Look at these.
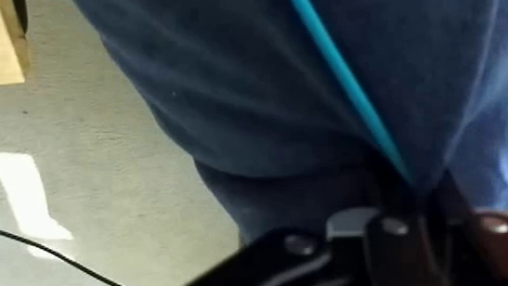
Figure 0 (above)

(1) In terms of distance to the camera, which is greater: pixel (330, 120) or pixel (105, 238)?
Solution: pixel (105, 238)
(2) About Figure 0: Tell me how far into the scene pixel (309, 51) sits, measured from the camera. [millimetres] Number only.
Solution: 139
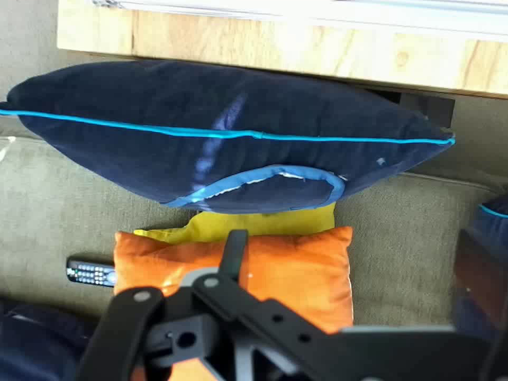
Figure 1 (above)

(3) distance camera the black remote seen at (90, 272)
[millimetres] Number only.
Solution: 805
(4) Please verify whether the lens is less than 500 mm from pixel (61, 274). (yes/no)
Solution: No
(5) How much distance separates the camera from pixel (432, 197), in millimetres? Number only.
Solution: 678
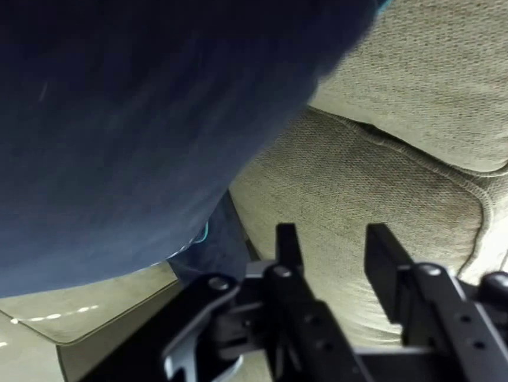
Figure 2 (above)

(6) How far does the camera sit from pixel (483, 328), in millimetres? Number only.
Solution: 92
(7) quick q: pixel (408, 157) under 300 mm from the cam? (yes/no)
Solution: No
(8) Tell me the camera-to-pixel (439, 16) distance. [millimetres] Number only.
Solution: 286
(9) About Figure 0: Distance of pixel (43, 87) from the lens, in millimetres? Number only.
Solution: 1441
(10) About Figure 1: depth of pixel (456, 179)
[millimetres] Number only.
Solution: 684
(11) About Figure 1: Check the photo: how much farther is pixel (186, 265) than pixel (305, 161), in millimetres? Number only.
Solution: 174
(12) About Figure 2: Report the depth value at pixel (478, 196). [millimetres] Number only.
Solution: 412
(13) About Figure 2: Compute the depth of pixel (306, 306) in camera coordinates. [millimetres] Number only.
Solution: 101
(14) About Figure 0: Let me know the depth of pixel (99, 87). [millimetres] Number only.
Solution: 1439
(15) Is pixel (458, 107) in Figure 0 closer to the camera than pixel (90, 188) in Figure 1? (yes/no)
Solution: Yes
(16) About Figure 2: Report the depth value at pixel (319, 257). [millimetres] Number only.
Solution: 616
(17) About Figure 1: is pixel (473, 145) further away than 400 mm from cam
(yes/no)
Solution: Yes
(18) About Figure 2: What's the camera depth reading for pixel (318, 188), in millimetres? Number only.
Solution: 522
